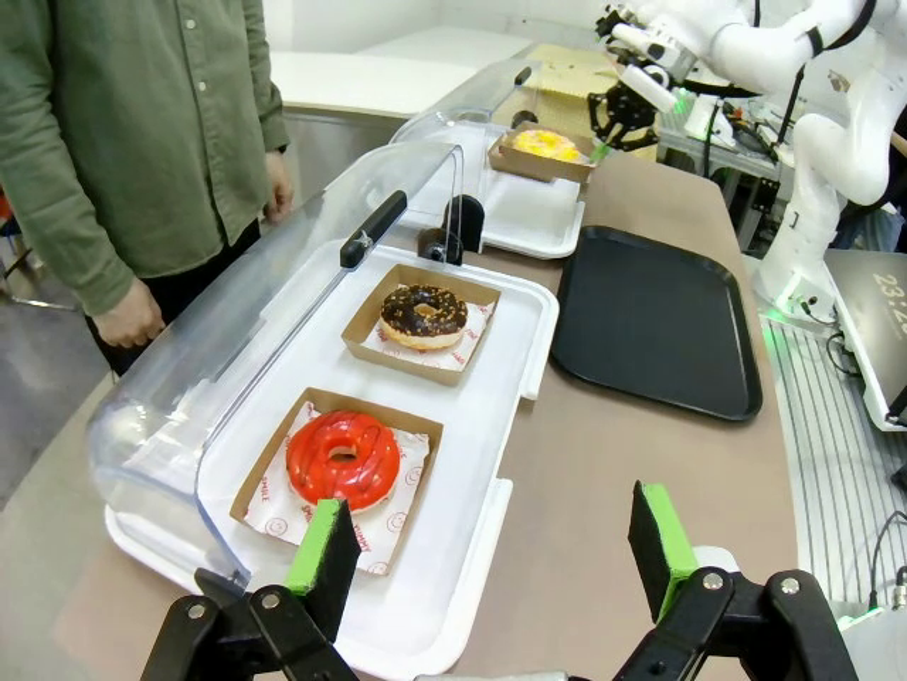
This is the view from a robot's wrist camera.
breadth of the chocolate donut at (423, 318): 94mm
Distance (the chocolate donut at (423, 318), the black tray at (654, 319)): 334mm
